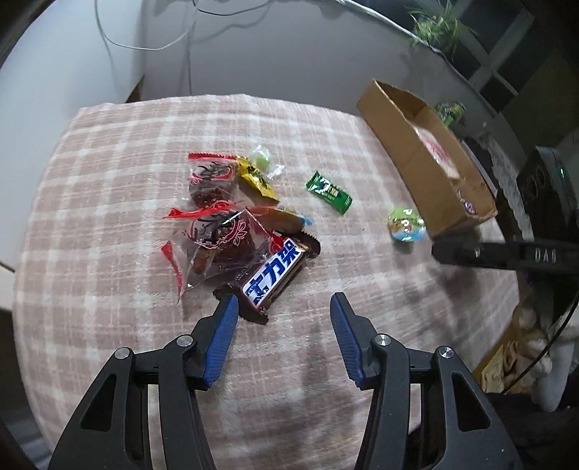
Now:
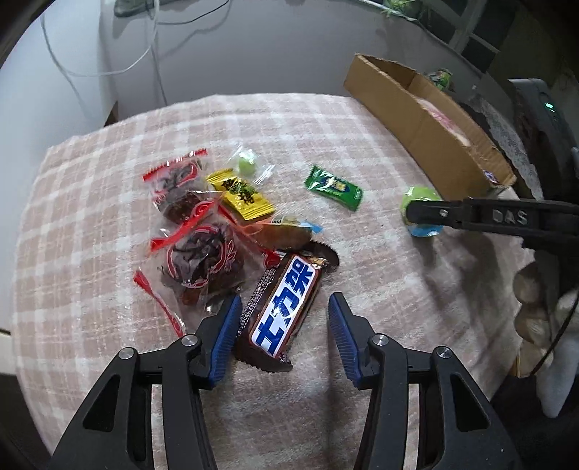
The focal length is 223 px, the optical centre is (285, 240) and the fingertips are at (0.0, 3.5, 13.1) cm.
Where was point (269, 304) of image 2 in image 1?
[262, 267]
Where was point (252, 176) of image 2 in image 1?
[266, 171]
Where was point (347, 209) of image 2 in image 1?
[336, 212]
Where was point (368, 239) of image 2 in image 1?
[349, 238]
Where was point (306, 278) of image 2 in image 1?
[293, 255]
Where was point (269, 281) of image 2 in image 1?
[265, 253]
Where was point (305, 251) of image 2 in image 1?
[296, 238]
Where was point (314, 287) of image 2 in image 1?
[298, 263]
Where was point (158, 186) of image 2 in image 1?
[196, 171]
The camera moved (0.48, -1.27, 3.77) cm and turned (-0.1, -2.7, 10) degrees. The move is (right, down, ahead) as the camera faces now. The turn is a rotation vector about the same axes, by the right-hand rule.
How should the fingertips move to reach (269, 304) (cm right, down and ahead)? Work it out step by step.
Match in image 1: (262, 267)
Lens distortion: small
Corrected for the turn = (262, 267) rotated by (0.1, 2.7, -10) degrees = (278, 269)
Shift in y = 269 − 304 = -35 px
Pixels from centre = 269 − 240 = 29 px
Depth = (focal length × move down − pixels from centre × move ahead) / shift = (223 × (-1.27) − 29 × 3.77) / (-35) = (-283.21 − 109.33) / (-35) = -392.54 / (-35) = 11.2 cm
Right of the camera = (x − centre x) × depth / focal length = (269 − 285) × 11.2 / 223 = -0.8 cm
Down from the camera = (y − centre y) × depth / focal length = (304 − 240) × 11.2 / 223 = 3.2 cm
Offset = (right, down, depth) − fingertips = (-0.8, 3.2, 11.2) − (0.0, 3.5, 13.1) = (-0.8, -0.3, -1.9) cm
Would the fingertips close on that exact spot? yes
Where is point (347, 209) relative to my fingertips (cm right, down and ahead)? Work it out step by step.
Match in image 1: (336, 212)
Lens distortion: small
Corrected for the turn = (336, 212) rotated by (0.1, 2.7, -10) degrees = (341, 202)
Shift in y = 202 − 209 = -7 px, too small to triangulate
Depth by eye ≈ 16.6 cm
Right of the camera ≈ 4.8 cm
Down from the camera ≈ -2.4 cm
Offset = (right, down, depth) − fingertips = (4.8, -2.4, 16.6) − (0.0, 3.5, 13.1) = (4.8, -5.9, 3.5) cm
Would the fingertips close on that exact spot? no
